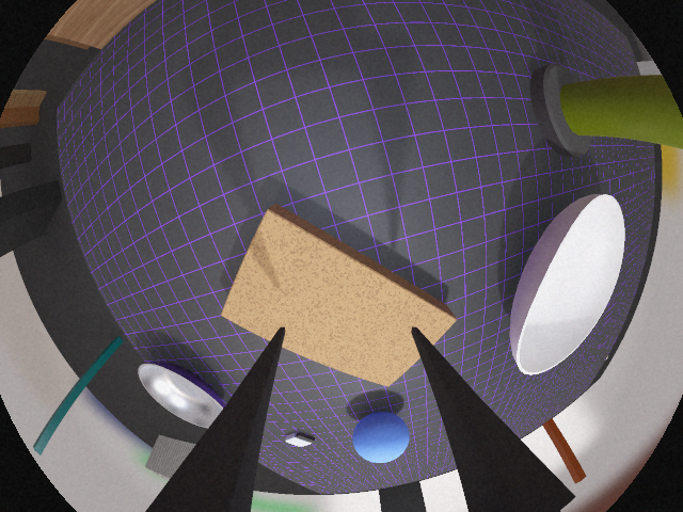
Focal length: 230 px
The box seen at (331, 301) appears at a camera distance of 15 cm.
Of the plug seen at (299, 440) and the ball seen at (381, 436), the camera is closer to the ball.
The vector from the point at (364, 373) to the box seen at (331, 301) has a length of 8 cm.
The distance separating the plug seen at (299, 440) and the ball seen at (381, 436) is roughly 14 cm.
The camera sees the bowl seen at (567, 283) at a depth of 18 cm.
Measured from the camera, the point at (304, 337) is 16 cm away.
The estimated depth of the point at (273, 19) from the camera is 9 cm.
